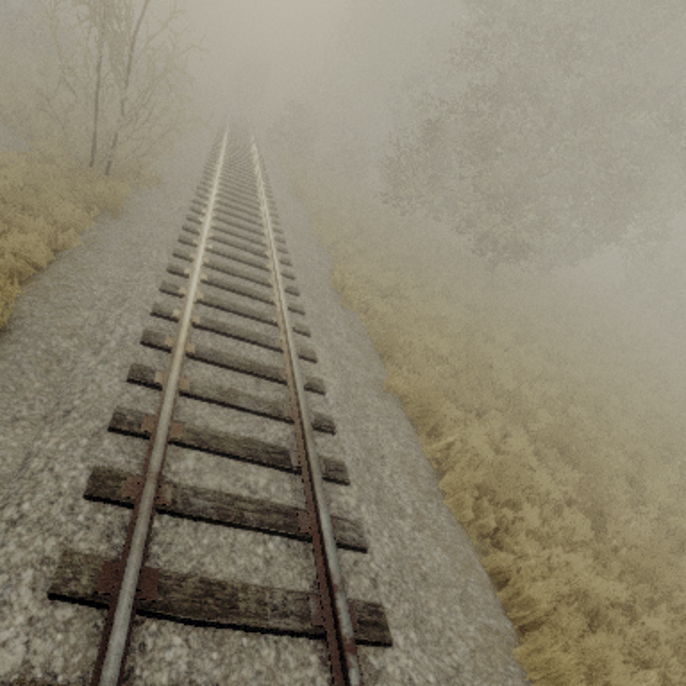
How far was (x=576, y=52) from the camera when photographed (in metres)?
19.2

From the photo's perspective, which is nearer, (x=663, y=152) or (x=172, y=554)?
(x=172, y=554)

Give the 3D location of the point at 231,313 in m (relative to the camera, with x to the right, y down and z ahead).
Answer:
(-1.80, -0.44, 9.20)

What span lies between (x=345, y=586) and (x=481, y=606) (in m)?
1.55

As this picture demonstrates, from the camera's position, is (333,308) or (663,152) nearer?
(333,308)

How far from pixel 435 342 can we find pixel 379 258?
739cm

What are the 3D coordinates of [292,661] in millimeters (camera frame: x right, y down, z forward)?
(-356, 2222, 3771)

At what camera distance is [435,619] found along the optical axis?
491 cm

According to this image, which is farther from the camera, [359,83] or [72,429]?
[359,83]

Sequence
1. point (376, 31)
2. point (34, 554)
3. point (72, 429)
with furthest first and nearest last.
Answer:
1. point (376, 31)
2. point (72, 429)
3. point (34, 554)

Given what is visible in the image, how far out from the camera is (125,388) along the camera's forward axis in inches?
239

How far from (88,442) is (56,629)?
1.98 m

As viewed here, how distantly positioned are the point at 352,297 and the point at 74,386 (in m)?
7.44

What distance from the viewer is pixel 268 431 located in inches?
252

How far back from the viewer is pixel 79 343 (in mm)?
6843

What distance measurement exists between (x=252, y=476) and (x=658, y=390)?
1518 centimetres

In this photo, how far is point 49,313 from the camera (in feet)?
23.8

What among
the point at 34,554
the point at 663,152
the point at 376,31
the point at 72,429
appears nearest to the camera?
the point at 34,554

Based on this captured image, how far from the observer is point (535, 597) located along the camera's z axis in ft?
19.4

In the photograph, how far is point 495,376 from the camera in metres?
12.4

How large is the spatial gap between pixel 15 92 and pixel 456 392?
68.1ft

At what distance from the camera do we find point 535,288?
26.3m
